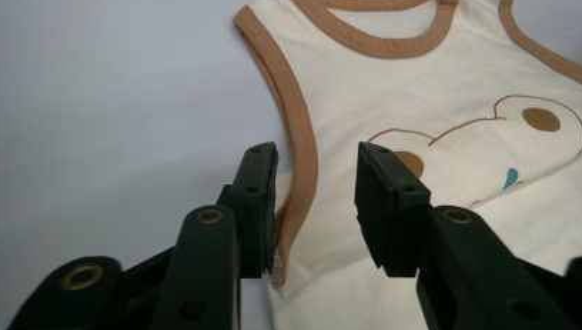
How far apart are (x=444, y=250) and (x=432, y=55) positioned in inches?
7.42

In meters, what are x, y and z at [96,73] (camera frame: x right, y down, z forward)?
(-0.097, -0.046, 0.154)

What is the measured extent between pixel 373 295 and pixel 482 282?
11.1 cm

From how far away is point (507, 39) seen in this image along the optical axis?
0.239m

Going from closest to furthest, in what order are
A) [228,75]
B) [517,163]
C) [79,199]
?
[79,199], [228,75], [517,163]

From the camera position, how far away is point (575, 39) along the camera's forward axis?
0.855 ft

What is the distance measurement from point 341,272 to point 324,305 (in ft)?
0.058

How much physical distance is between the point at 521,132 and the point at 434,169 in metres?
0.078

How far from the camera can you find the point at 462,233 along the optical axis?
0.219 ft

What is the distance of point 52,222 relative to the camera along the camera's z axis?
0.132m

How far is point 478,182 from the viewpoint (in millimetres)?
180

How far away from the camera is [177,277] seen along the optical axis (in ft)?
0.182

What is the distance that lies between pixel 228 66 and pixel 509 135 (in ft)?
0.601

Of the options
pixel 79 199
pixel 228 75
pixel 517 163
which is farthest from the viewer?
pixel 517 163

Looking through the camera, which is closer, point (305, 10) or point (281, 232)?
point (281, 232)

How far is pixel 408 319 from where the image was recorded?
6.10 inches

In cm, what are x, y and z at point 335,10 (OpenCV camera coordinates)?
(3.0, -10.2, 20.2)

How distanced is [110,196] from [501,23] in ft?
0.977

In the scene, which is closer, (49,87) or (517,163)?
(49,87)

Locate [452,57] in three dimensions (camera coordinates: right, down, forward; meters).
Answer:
(0.115, -0.076, 0.217)

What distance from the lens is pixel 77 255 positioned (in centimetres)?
13.1

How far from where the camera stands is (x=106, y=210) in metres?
0.138

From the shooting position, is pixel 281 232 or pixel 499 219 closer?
pixel 281 232
